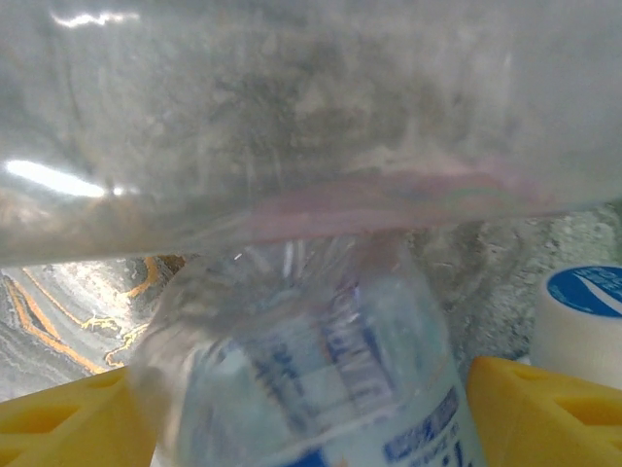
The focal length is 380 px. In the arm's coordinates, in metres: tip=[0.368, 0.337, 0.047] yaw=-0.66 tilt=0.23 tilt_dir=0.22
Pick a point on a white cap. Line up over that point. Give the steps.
White cap: pixel (577, 333)
Where the gripper would land: (316, 377)
Gap right in the image ≈ 0.061 m
Gap up in the image ≈ 0.011 m
Image right, in the arm's axes = (cos(yaw), sin(yaw)) = (cos(-0.66), sin(-0.66)) = (0.790, -0.613)
Image up, in the arm's axes = (-sin(yaw), cos(yaw)) = (0.613, 0.790)
Move = gap right × image right + gap up × image up = 0.061 × (0.790, -0.613) + 0.011 × (0.613, 0.790) = (0.055, -0.029) m
New position = tip + move = (0.368, 0.337) + (0.055, -0.029) = (0.423, 0.308) m
Distance to move = √(0.055² + (-0.029)²) = 0.062 m
Lined up already (within 0.02 m)? 0.062 ≥ 0.02, so no
